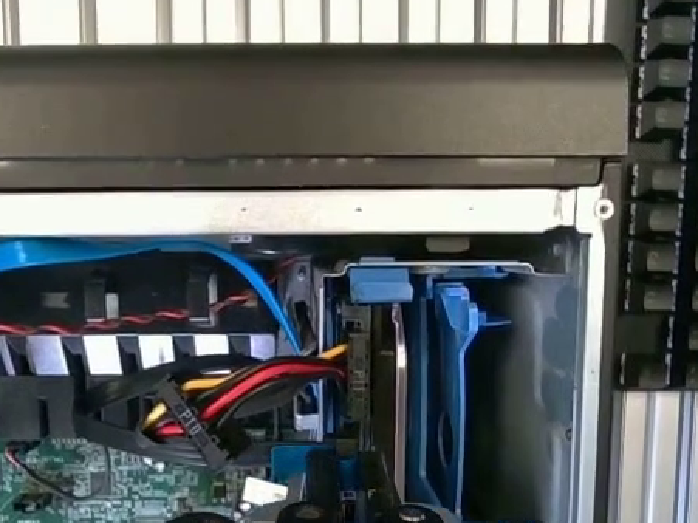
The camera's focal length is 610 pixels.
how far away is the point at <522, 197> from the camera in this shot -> 15.7 cm
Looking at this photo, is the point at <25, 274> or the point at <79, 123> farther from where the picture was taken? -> The point at <25, 274>
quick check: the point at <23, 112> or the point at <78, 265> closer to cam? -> The point at <23, 112>
